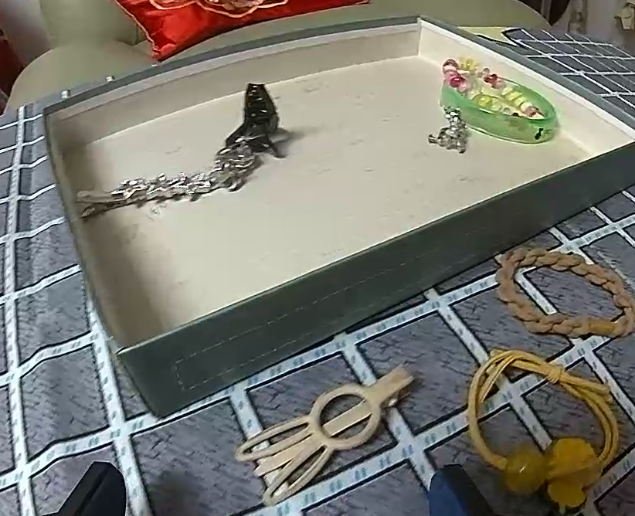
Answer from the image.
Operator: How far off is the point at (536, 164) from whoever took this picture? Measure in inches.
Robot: Roughly 9 in.
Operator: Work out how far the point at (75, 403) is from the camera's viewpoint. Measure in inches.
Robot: Somewhere near 5 in.
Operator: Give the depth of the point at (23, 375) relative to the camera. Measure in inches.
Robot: The point at (23, 375) sits about 6 in away.
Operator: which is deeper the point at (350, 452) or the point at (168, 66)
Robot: The point at (168, 66) is the farther one.
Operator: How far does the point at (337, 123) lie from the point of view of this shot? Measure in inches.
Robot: I'd say 10 in.
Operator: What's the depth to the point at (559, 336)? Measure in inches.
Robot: Somewhere near 6 in.
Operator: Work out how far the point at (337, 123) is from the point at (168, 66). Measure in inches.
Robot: 4 in
